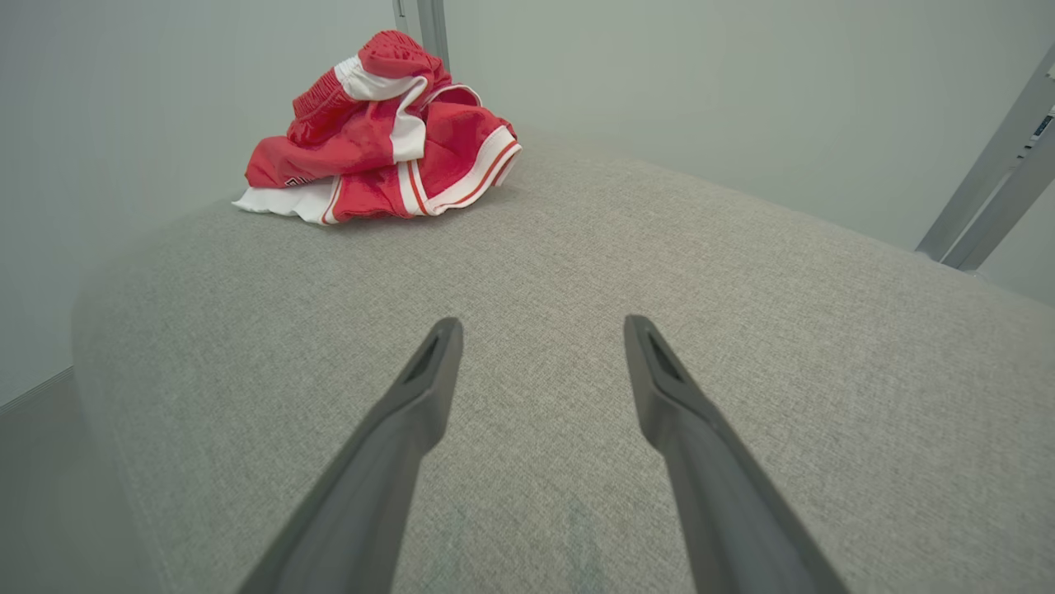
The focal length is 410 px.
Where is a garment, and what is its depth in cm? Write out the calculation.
Location: (393, 147)
Edge pixels: (299, 97), (427, 214)
Size in the image = √((427 − 299)² + (214 − 97)²) = 173 px
True size ≈ 13.8 cm
Distance = focal length × true size ÷ size in the image = 410 × 13.8 ÷ 173 = 32.7 cm
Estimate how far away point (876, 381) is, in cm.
20.3
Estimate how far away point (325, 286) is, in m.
0.274
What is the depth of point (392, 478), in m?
0.067
